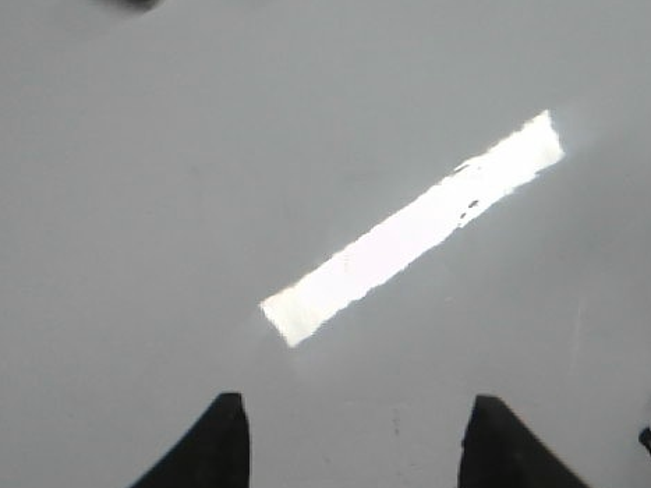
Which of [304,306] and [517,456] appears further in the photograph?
[304,306]

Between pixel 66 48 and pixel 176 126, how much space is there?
0.360 ft

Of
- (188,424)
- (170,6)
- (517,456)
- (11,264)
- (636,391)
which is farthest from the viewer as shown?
(170,6)

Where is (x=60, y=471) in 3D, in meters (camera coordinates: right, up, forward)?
(-0.120, -0.104, 0.320)

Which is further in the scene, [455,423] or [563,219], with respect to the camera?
[563,219]

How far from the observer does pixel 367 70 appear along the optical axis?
420 mm

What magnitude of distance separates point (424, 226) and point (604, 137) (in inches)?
4.41

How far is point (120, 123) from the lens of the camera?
1.395ft

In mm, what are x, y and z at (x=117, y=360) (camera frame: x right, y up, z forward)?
(-102, -57, 345)

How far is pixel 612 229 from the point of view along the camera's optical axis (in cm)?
34.1

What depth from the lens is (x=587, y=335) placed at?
315 mm

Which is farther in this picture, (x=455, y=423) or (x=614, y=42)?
(x=614, y=42)

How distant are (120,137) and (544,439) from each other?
0.29 metres

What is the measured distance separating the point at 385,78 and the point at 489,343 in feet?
0.59

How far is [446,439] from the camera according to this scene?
0.30 meters

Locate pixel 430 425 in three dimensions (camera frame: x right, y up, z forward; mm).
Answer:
(47, -81, 305)

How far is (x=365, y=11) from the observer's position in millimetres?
446

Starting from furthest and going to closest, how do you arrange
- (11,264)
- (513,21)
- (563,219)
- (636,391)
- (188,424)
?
1. (513,21)
2. (11,264)
3. (563,219)
4. (188,424)
5. (636,391)

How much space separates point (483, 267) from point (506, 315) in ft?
0.09

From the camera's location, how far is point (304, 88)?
420mm

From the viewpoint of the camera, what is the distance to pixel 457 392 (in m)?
0.31

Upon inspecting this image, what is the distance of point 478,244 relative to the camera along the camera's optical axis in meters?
0.35

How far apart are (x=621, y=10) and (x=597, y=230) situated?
0.16 metres
